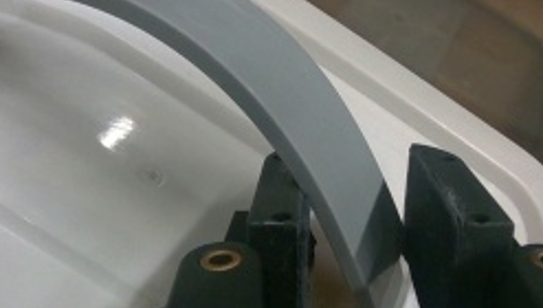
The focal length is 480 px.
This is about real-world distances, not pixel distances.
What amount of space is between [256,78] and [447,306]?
49mm

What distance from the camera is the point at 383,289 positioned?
8.8cm

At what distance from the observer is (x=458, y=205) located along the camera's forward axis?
0.248 ft

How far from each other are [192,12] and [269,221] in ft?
0.13

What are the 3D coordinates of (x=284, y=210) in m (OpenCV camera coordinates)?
(0.002, 0.009, 0.075)

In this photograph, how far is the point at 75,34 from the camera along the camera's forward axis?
0.515 feet

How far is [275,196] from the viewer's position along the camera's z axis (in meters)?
0.08

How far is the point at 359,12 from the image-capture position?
0.738ft

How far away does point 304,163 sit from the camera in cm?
7.8

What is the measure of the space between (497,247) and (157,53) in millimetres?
126

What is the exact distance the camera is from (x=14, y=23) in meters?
0.15

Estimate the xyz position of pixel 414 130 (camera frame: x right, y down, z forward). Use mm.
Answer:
(51, -8, 167)

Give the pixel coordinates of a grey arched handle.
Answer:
(225, 38)

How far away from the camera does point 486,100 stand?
0.701 ft
